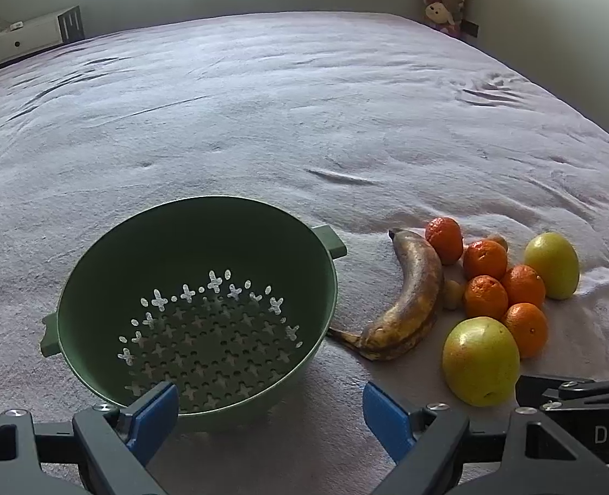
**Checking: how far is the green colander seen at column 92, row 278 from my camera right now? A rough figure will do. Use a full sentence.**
Along the camera's viewing axis, the green colander seen at column 92, row 278 is 28 centimetres out.

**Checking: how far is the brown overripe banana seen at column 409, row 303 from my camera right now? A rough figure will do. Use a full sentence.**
The brown overripe banana seen at column 409, row 303 sits 32 centimetres from the camera.

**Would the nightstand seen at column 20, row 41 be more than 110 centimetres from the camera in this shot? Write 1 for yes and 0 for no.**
1

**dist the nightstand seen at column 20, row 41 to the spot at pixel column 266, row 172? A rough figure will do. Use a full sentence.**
The segment joining the nightstand seen at column 20, row 41 and the spot at pixel column 266, row 172 has a length of 183 centimetres.

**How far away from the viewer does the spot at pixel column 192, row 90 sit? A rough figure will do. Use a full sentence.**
Seen from the camera, the spot at pixel column 192, row 90 lies at a depth of 75 centimetres.

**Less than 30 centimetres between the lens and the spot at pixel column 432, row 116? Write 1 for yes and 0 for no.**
0

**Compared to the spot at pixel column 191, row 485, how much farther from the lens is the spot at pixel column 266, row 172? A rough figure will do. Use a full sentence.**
Measured from the camera, the spot at pixel column 266, row 172 sits behind the spot at pixel column 191, row 485 by 28 centimetres.

